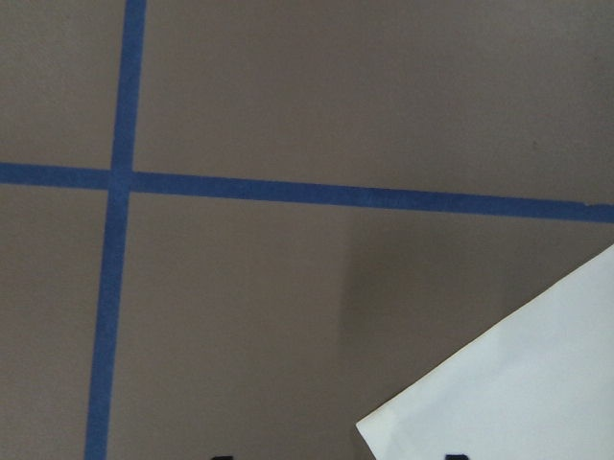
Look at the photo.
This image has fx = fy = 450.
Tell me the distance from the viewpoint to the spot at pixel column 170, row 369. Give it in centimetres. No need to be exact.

21 centimetres

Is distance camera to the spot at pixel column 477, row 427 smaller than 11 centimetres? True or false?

false

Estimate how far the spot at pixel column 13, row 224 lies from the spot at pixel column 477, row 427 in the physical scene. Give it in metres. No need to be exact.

0.24 metres

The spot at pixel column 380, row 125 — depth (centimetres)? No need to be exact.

22 centimetres

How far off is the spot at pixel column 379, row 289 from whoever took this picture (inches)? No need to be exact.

9 inches

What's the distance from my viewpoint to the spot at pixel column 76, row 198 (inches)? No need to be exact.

8 inches

